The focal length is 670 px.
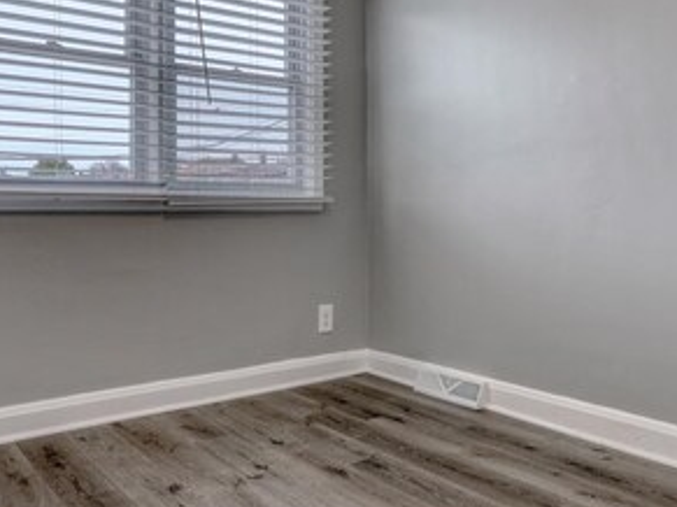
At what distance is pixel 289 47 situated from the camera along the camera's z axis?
10.1 feet

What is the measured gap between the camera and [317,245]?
3243 millimetres

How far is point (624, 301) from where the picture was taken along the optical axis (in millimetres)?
2444

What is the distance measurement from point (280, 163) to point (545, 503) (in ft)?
5.87

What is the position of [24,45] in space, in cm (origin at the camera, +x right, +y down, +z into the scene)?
(-111, -74, 228)

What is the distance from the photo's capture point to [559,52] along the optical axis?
2.58 m

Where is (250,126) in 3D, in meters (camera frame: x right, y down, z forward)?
(-0.40, -0.57, 2.96)

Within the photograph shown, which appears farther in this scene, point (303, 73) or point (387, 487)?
point (303, 73)

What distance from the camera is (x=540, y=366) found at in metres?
2.71

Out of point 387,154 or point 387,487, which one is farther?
point 387,154

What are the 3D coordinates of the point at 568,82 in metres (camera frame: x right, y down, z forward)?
(0.87, -0.66, 2.56)

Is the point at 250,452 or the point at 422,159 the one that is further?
the point at 422,159

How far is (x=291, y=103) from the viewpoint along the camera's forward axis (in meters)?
3.11

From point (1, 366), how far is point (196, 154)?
110 cm

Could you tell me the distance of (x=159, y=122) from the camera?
2.65 metres

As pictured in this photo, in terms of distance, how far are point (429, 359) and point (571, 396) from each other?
0.71 metres

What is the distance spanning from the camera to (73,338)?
2520 mm

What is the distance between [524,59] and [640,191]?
2.36 ft

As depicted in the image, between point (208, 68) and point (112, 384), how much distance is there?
4.43 ft

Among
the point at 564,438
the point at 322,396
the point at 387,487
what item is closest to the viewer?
the point at 387,487

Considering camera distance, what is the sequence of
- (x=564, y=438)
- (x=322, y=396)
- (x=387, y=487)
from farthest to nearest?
(x=322, y=396)
(x=564, y=438)
(x=387, y=487)

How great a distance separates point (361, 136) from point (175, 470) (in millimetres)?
1888

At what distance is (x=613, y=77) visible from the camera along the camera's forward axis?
2.42 meters
